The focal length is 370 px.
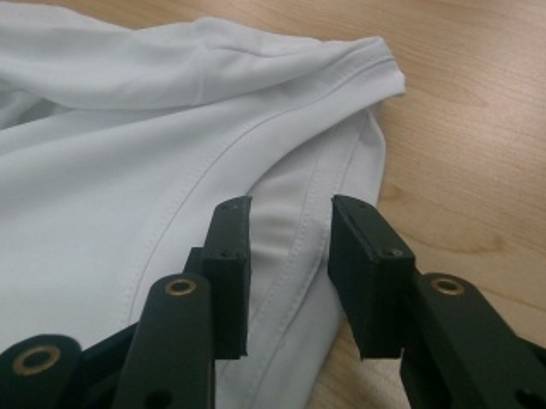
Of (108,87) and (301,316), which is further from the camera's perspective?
(108,87)

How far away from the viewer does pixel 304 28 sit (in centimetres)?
17.6

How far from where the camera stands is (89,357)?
0.186 feet

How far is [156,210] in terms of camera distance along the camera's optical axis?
0.107 m

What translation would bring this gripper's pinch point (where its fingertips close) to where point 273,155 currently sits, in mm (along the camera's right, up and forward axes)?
(-5, 22, 8)

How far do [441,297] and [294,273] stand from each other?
0.038 metres

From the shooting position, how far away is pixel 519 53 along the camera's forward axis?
0.543 ft

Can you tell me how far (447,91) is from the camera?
153 mm

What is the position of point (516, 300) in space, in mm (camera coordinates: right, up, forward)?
(70, -28, 109)

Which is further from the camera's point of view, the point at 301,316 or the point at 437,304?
the point at 301,316

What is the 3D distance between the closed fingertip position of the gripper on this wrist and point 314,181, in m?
0.016

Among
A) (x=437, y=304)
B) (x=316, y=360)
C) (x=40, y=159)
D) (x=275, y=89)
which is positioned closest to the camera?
(x=437, y=304)

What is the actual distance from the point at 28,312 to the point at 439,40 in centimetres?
18.9

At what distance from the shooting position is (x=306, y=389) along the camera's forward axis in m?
0.083

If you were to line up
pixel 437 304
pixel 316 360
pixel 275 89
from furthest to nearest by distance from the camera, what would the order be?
pixel 275 89
pixel 316 360
pixel 437 304

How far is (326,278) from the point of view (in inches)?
3.73

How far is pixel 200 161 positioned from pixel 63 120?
5.6 centimetres

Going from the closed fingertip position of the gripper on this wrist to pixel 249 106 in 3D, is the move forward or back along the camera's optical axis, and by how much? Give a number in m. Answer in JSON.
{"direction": "forward", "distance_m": 0.024}

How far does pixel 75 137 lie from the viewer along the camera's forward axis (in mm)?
123

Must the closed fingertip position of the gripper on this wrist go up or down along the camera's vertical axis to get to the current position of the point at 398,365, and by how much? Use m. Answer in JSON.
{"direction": "down", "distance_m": 0.037}

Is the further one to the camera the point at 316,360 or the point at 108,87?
the point at 108,87

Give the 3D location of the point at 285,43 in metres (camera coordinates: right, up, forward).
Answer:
(0.005, 0.070, 0.161)

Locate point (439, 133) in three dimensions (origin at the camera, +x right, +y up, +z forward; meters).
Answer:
(0.063, 0.027, 0.142)

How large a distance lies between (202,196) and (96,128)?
0.054 metres

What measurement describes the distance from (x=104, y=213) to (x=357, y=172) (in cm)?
7.8

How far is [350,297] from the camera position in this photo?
8.1cm
